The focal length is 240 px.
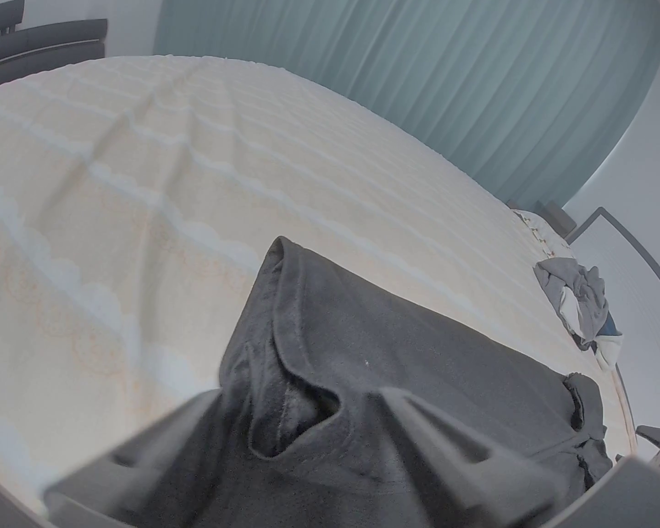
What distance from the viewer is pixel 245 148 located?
0.746 feet

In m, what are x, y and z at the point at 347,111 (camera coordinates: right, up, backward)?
(0.066, 0.485, -0.691)

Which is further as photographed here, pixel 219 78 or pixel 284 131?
pixel 219 78

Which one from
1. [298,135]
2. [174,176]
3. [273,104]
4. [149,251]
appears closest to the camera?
[149,251]

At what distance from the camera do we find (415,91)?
1212 millimetres

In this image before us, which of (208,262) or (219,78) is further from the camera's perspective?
(219,78)

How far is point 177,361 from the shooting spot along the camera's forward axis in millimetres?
83

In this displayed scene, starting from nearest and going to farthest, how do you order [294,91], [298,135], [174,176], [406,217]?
[174,176]
[406,217]
[298,135]
[294,91]

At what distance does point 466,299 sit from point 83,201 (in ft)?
1.100

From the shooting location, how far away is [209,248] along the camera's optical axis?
0.421 ft

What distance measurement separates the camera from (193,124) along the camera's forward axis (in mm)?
211

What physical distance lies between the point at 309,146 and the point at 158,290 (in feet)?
0.922

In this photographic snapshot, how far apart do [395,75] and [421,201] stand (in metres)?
1.319

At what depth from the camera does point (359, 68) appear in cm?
119.3

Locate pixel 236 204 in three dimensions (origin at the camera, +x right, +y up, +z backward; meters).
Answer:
(-0.068, 0.045, -0.164)

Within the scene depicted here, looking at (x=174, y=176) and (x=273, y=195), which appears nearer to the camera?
(x=174, y=176)

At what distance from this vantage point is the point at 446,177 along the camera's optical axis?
2.241ft

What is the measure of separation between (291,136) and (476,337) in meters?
0.329

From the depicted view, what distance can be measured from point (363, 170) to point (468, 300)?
223 millimetres

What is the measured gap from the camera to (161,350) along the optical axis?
3.21 inches

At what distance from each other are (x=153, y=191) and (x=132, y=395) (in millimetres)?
130

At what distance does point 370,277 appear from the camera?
0.593ft

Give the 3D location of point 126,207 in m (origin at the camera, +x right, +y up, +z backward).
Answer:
(-0.125, 0.038, -0.115)
